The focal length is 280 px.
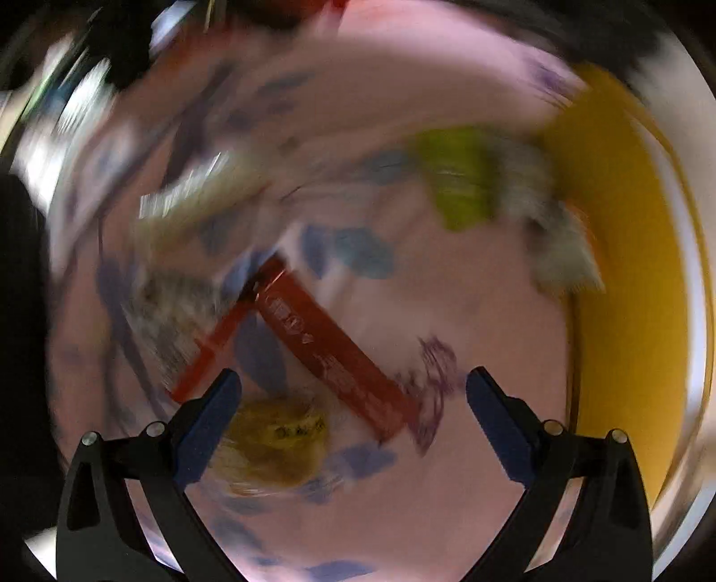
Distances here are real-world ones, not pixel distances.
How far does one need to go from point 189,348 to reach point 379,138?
18.7cm

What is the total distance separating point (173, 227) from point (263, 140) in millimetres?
86

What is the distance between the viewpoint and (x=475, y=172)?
0.529 feet

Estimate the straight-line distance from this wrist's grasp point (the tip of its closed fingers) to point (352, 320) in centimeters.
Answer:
3.5

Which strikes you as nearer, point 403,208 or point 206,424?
point 206,424

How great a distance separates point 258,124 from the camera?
168 millimetres

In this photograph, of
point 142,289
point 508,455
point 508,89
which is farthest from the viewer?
point 508,89

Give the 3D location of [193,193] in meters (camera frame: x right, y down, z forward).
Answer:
(-0.104, -0.064, 0.148)

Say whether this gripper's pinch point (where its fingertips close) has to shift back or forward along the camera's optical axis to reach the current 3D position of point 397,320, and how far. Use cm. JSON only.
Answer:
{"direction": "forward", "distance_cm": 3.1}

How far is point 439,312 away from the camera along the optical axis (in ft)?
0.537

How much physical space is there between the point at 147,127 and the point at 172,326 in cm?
17.8

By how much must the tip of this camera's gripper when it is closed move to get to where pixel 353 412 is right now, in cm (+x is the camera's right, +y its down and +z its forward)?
(-0.2, 3.3, 2.1)

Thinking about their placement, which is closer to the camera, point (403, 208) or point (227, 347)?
point (227, 347)

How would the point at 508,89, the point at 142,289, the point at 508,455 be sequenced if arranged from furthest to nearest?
the point at 508,89 → the point at 142,289 → the point at 508,455

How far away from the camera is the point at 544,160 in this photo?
158mm

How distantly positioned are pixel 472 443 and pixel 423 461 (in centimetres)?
3.6

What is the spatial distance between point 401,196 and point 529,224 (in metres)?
0.109

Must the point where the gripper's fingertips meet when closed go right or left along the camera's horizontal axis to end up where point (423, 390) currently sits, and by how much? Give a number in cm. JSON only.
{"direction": "right", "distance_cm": 4.0}

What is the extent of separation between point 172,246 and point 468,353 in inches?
7.99

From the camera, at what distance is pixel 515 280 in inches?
6.82

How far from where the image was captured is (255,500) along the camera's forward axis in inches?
5.26

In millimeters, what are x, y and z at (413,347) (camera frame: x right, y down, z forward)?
(35, 32, 159)

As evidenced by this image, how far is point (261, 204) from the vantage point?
0.160m

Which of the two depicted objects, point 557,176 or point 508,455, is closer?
point 508,455

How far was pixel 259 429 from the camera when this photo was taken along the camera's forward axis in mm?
121

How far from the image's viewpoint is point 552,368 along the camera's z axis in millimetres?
167

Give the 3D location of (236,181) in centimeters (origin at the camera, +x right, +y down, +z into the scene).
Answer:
(-7.6, -7.2, 15.7)
